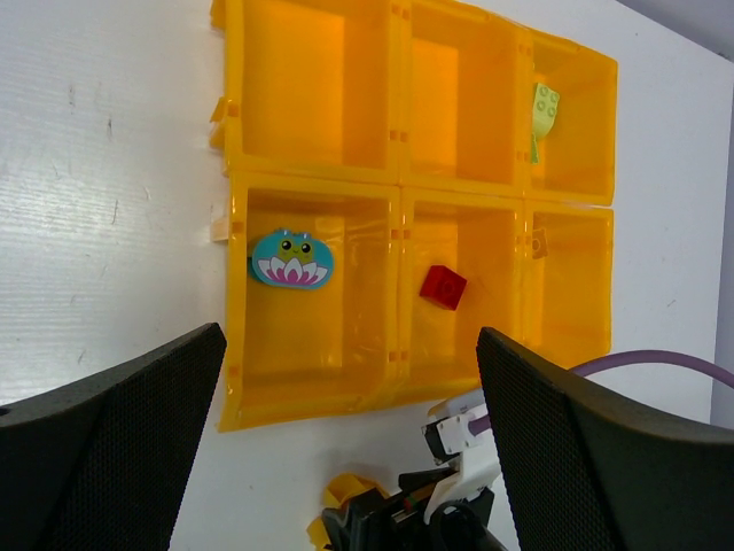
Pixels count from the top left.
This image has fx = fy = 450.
[request] From the camera's view, does putting your hand on the right side of the teal-blue lego near 291,258 and pushing move the teal-blue lego near 291,258 toward the lime green lego near 544,111?
[reply] No.
[request] If the red lego near 443,287 is struck on the side facing toward the teal-blue lego near 291,258, which way does it get knocked from the camera's view, right or left?
[reply] Right.
[request] If someone looks at a mirrored copy of this photo, which side, left or right, should they search for the lime green lego near 544,111?
[reply] Left.
[request] If the photo were rotated 90 degrees clockwise, which would be further left: the red lego near 443,287 or the lime green lego near 544,111?
[reply] The red lego.
[request] A graduated filter darkens the photo progressively toward its top edge. Which of the teal-blue lego near 291,258 or the lime green lego near 544,111 gets darkened more?
[reply] The lime green lego.
